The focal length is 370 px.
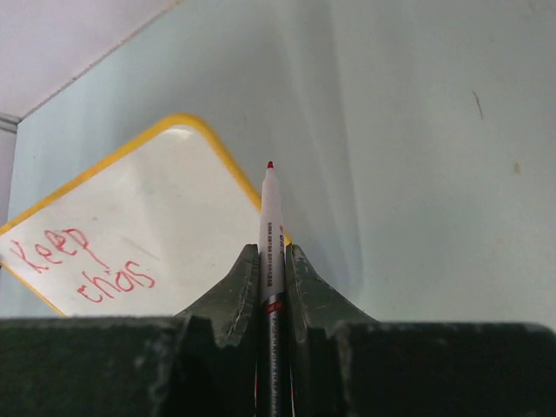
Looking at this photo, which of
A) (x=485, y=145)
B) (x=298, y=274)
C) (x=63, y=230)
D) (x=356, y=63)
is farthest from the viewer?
(x=356, y=63)

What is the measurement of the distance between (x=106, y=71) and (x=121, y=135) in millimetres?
151

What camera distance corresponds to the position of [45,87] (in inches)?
28.16

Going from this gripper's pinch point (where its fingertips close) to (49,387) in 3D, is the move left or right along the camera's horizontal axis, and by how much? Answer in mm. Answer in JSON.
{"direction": "left", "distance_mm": 18}

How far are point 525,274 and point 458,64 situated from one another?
173 mm

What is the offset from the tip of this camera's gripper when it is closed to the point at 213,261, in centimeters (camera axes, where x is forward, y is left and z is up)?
(13.2, 4.7, -2.2)

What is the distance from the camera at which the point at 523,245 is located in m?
0.26

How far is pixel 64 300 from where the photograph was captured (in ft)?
1.24

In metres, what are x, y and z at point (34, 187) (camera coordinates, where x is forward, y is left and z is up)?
(0.724, 0.478, 0.042)

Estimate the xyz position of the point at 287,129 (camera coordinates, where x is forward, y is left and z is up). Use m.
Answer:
(0.395, -0.009, 0.084)

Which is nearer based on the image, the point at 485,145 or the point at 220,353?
the point at 220,353

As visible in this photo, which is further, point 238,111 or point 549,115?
point 238,111

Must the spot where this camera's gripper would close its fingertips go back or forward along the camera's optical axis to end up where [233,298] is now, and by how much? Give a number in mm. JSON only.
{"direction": "back", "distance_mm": 59}

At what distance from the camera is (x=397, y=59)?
33.8cm

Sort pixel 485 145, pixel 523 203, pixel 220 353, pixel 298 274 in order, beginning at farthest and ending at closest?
pixel 485 145
pixel 523 203
pixel 298 274
pixel 220 353

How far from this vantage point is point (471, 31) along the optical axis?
1.003 feet

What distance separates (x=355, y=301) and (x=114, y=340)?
0.995 ft

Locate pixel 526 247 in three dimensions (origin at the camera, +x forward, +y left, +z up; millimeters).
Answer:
(258, -172, -27)

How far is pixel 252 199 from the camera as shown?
0.24 metres

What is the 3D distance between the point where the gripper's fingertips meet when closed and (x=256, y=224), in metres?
0.10

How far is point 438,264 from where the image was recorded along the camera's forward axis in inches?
11.28

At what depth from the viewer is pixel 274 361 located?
3.72 inches

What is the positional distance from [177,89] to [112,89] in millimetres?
175

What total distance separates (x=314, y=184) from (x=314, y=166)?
0.02 m

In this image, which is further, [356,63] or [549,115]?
[356,63]

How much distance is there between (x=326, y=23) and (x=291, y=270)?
35.5 cm

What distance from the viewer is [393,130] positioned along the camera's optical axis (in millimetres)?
328
